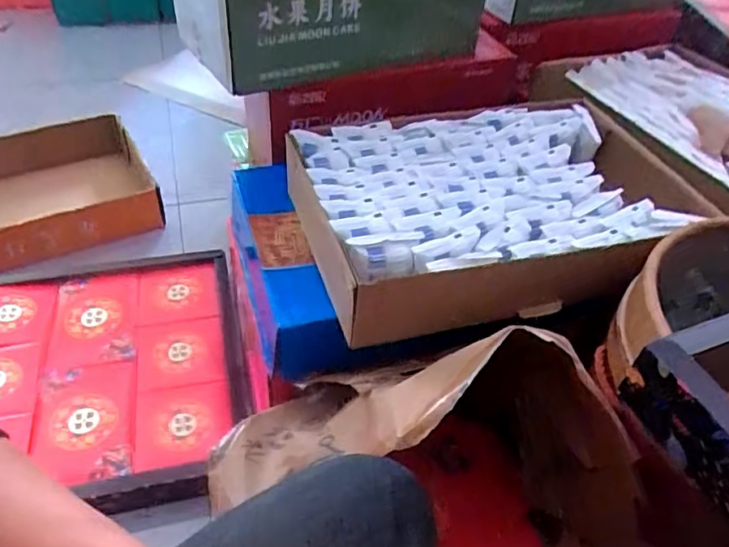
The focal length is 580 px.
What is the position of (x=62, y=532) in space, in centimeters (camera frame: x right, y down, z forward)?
(-13.2, 11.3, 25.2)

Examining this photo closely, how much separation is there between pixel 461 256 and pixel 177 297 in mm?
569

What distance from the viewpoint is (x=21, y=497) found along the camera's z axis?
26.3 centimetres

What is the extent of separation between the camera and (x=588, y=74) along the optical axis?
1.01 meters

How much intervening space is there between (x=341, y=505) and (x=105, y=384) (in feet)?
1.73

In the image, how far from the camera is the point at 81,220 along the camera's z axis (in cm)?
117.1

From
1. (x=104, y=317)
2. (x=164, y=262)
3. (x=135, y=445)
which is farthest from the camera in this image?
(x=164, y=262)

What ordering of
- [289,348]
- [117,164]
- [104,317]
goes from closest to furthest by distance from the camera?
1. [289,348]
2. [104,317]
3. [117,164]

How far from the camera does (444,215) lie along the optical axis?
0.67 m

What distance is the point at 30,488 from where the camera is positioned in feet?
0.88

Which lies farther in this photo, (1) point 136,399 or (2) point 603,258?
(1) point 136,399

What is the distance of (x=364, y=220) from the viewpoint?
649mm

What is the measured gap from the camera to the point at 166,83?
1.60 m

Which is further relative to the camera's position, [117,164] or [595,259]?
[117,164]

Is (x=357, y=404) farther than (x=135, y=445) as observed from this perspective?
No

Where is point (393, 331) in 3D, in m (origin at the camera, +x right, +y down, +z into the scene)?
(0.031, 0.062, 0.616)

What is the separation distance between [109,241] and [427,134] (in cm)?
74.6

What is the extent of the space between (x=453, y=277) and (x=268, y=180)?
35.6 cm

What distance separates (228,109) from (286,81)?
742 mm

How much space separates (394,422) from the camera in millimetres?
524

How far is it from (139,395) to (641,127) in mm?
803

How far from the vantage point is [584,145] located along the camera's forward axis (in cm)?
84.2

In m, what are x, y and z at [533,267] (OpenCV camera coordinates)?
(0.179, -0.007, 0.621)
